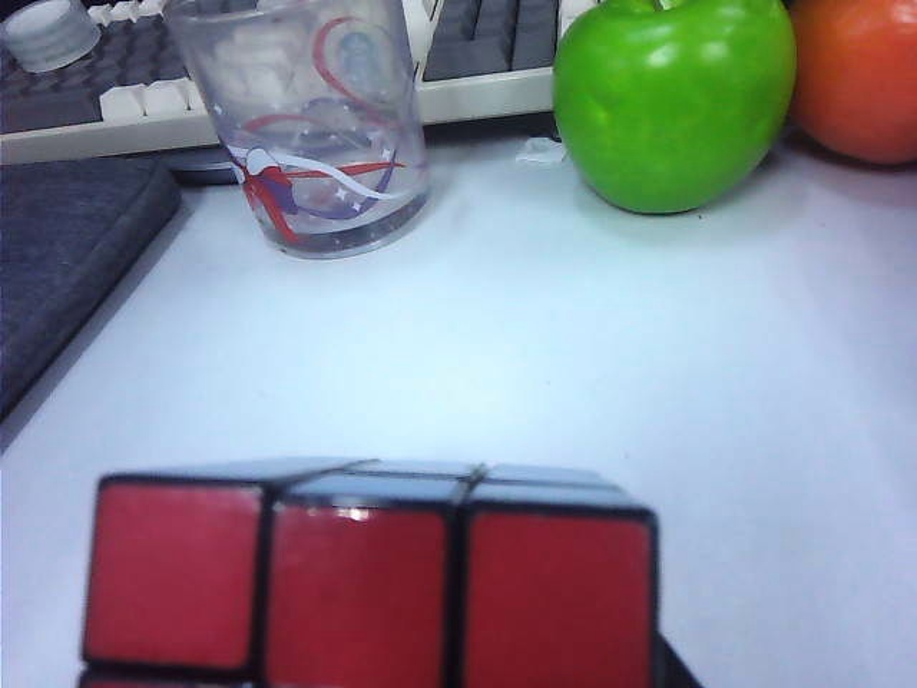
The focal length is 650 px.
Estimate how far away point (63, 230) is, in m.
0.257
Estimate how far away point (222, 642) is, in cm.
6.3
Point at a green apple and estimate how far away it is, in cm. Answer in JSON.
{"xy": [674, 89], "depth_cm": 20.2}
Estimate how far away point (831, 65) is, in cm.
21.5
